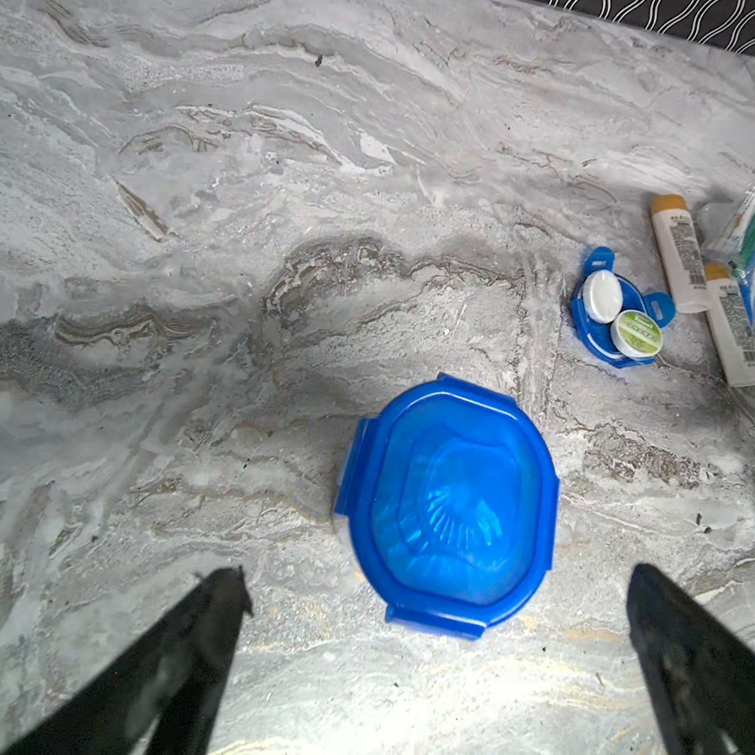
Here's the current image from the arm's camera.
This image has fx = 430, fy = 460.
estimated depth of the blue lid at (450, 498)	6.3 inches
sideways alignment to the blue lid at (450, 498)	0.2 inches right
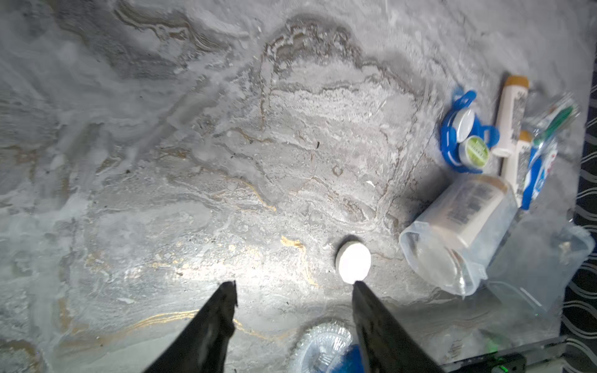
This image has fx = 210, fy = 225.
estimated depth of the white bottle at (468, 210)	8.9 inches
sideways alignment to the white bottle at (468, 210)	7.4 inches right
